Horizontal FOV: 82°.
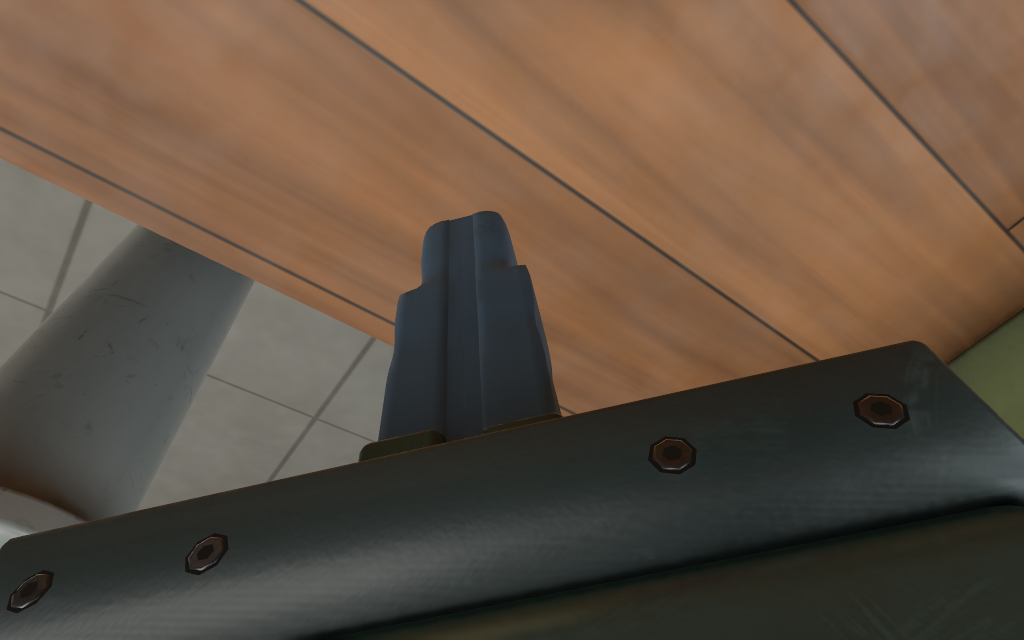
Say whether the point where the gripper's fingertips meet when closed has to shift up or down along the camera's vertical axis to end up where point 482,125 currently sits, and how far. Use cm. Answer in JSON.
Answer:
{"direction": "up", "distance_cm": 7.2}

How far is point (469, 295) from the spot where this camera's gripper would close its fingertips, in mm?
38

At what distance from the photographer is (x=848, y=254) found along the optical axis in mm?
332

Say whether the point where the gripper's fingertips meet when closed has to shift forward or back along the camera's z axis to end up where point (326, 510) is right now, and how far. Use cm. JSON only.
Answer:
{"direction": "back", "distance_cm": 8.7}

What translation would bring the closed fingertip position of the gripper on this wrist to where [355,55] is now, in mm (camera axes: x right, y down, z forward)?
(-57, -95, 100)

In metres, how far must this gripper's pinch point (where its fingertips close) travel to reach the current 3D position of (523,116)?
0.144

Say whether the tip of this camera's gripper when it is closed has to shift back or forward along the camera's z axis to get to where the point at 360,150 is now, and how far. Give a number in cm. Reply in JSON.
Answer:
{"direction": "forward", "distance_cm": 12.4}

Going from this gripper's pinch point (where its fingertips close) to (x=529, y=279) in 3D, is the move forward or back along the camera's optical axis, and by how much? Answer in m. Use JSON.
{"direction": "back", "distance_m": 0.036}

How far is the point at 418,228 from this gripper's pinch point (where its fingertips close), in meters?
0.157

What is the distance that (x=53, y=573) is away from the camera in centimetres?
6.6

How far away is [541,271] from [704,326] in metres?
0.109

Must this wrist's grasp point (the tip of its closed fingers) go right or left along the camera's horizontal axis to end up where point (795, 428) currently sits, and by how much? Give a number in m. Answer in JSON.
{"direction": "right", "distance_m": 0.038}

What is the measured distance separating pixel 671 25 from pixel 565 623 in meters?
0.265

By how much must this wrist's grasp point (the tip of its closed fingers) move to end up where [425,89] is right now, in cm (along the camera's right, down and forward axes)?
(-2.8, -8.5, 11.1)

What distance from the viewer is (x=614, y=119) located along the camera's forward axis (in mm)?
277

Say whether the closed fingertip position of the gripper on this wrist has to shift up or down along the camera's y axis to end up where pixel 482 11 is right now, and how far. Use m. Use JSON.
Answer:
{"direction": "up", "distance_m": 0.111}

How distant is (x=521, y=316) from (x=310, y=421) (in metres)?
1.494

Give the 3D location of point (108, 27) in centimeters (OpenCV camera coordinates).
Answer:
(-16.3, -11.8, 23.8)

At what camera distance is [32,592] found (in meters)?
0.064

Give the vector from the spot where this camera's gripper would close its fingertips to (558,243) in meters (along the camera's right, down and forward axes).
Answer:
(0.035, -0.023, 0.162)
